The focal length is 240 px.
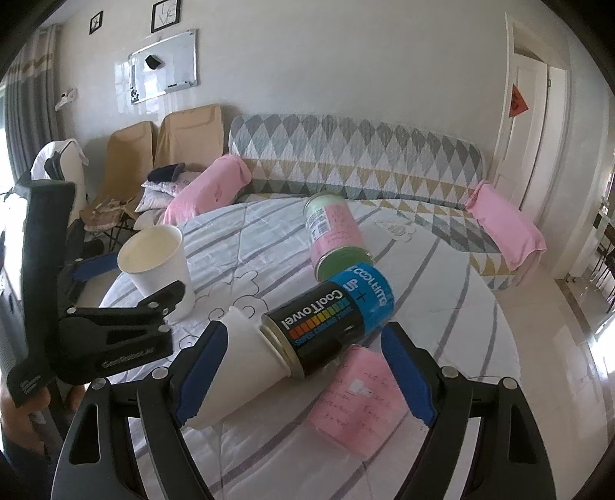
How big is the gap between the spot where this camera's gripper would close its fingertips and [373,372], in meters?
0.06

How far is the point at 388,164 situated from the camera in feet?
3.83

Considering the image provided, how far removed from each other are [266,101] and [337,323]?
1428mm

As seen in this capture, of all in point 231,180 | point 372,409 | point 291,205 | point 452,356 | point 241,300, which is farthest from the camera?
point 231,180

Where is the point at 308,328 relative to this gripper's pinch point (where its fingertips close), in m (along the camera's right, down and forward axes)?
(0.002, 0.010, 0.038)

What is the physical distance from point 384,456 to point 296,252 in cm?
26.5

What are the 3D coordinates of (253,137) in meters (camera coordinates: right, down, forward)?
(-0.276, -0.688, 1.144)

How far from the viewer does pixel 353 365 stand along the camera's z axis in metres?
0.15

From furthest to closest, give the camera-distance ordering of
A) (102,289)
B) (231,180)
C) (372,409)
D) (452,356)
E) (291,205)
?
(102,289)
(231,180)
(291,205)
(452,356)
(372,409)

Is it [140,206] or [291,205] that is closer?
[291,205]

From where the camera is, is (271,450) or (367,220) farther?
(367,220)

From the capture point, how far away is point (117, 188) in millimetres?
1350

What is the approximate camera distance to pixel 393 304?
0.21m

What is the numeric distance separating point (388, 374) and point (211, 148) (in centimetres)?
147.2

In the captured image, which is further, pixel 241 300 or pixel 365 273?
pixel 241 300

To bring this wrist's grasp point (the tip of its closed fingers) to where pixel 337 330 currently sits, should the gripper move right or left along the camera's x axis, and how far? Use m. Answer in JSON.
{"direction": "right", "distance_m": 0.025}

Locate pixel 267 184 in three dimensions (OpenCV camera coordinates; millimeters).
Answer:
(-199, -438, 1258)

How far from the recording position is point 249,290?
10.62 inches

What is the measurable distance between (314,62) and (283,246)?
1.30 meters

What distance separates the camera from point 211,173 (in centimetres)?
97.1

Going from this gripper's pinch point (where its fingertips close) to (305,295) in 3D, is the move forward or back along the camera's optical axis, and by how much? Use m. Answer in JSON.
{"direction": "forward", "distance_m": 0.065}

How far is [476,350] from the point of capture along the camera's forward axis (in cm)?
19.8

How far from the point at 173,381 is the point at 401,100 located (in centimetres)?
157.6

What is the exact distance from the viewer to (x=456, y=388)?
0.201 feet

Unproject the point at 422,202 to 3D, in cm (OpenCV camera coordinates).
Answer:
(70.3, -36.1, 124.3)

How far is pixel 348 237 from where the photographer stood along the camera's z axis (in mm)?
243

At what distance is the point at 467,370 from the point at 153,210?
1.42 metres
